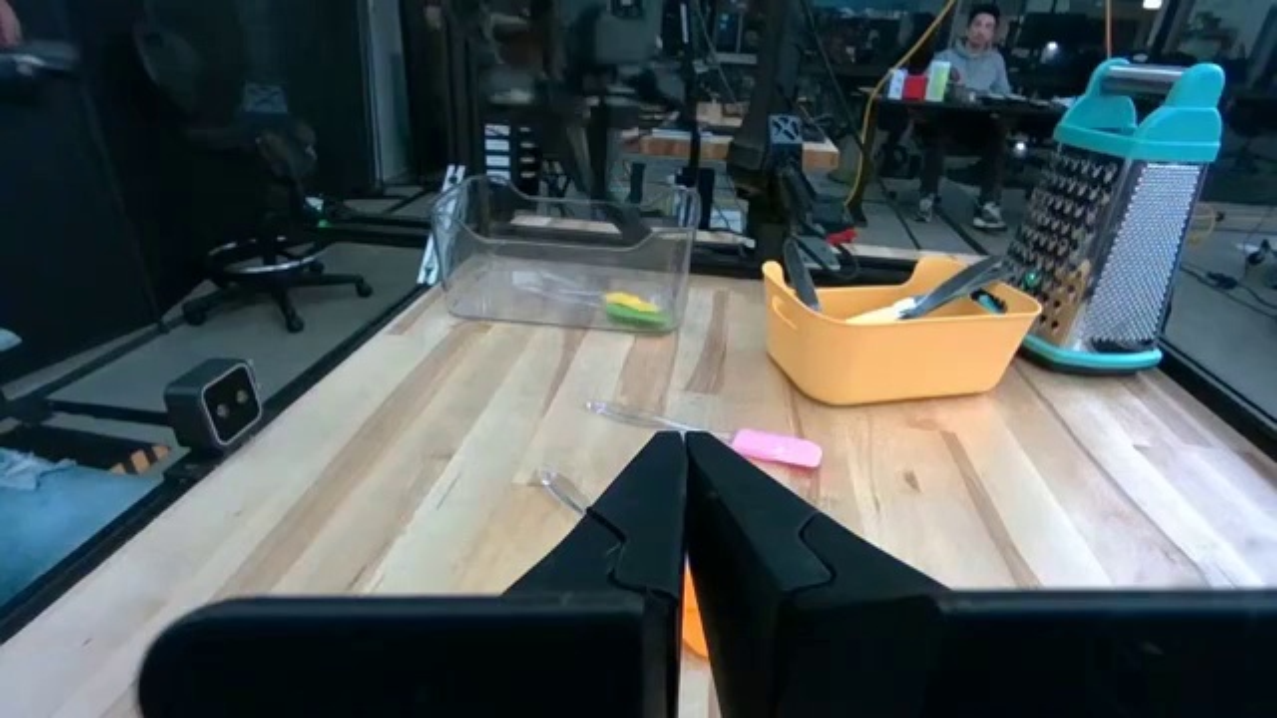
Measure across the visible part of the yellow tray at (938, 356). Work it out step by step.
Actual span ≈ 19.8 cm
Edge pixels: (766, 334), (1028, 327)
Span in the image = √((1028 − 766)² + (334 − 327)²) = 262 px
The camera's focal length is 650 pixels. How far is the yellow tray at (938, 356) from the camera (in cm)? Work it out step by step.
Depth = focal length × actual span / span in the image = 650 × 19.8 / 262 = 49.1 cm
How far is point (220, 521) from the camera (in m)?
0.363
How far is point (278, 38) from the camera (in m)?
2.978
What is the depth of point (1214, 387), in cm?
52.3
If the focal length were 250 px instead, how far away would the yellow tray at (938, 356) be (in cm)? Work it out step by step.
Depth = focal length × actual span / span in the image = 250 × 19.8 / 262 = 18.9 cm
